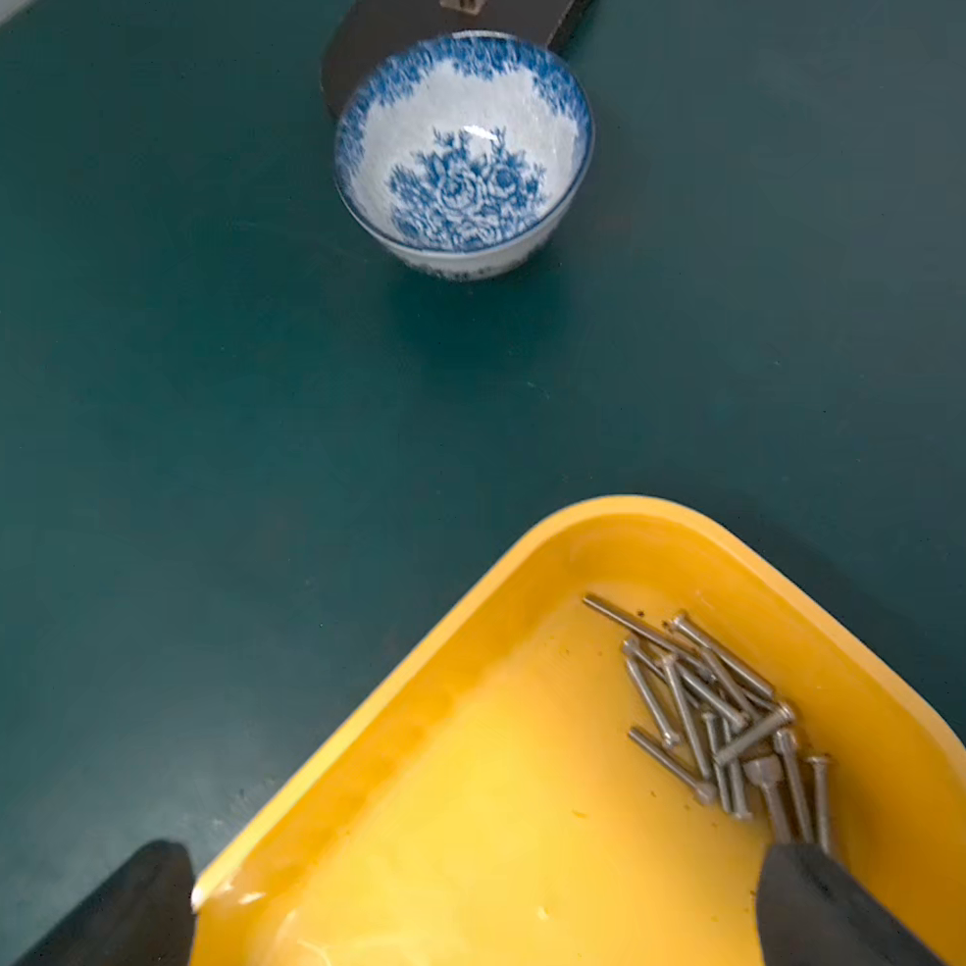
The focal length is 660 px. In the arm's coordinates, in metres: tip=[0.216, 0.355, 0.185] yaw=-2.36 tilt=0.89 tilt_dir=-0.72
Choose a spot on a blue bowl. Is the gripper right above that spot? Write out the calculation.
Blue bowl: pixel (467, 127)
Going straight down, the gripper lands at: (502, 853)
Error right in the image: about -0.009 m
Error up in the image: about 0.313 m
Image right, in the arm's axes = (cos(yaw), sin(yaw)) = (cos(-2.36), sin(-2.36)) = (-0.710, -0.704)
Image up, in the arm's axes = (-sin(yaw), cos(yaw)) = (0.704, -0.710)
Move = error right * image right + error up * image up = -0.009 * (-0.710, -0.704) + 0.313 * (0.704, -0.710) = (0.227, -0.216) m
New position = tip + move = (0.216, 0.355) + (0.227, -0.216) = (0.443, 0.139) m
Length of the move = sqrt(0.227^2 + (-0.216)^2) = 0.313 m
Lined up (within 0.02 m)? 0.313 >= 0.02, so no
